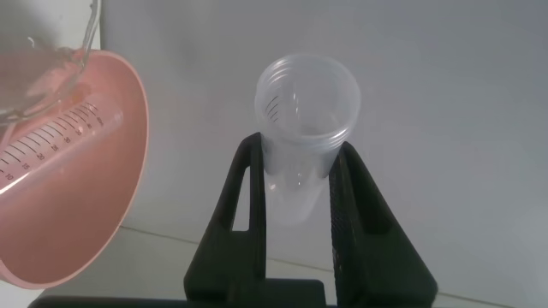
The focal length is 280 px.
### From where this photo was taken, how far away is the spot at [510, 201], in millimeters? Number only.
326

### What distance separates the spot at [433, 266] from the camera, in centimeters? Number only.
37.8

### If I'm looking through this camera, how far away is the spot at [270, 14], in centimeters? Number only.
25.4

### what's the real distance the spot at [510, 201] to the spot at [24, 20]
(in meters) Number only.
0.496

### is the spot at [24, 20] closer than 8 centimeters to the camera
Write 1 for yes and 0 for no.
0

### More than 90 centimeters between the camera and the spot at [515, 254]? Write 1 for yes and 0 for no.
0

